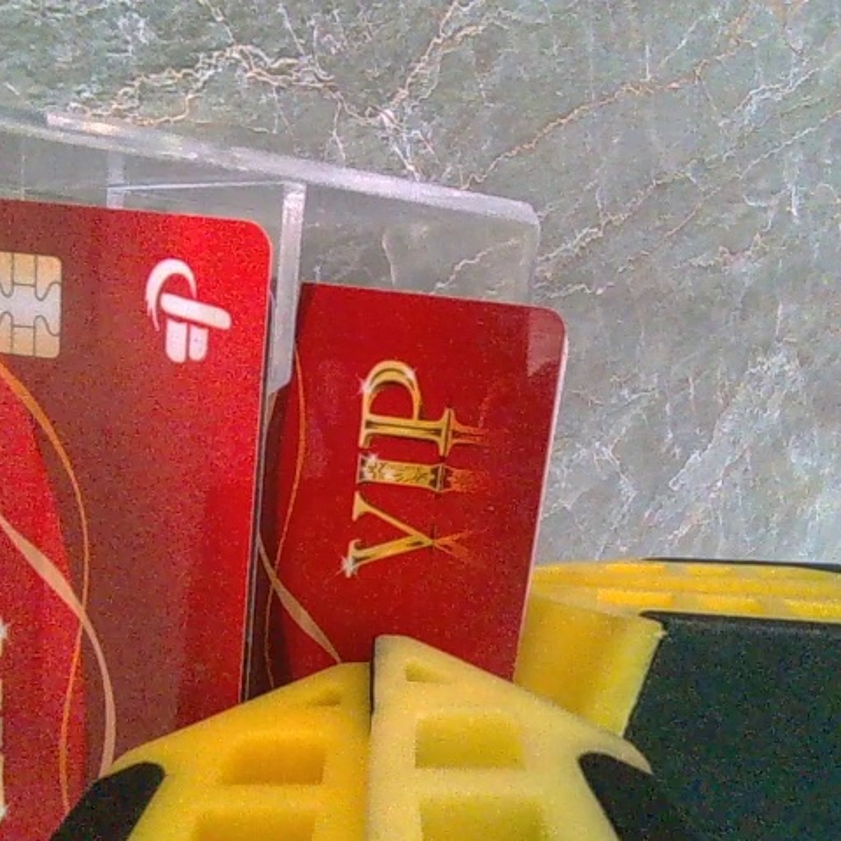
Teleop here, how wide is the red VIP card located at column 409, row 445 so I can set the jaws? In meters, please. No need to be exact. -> 0.04 meters.
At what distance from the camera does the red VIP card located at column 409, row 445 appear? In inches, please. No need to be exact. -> 3 inches.
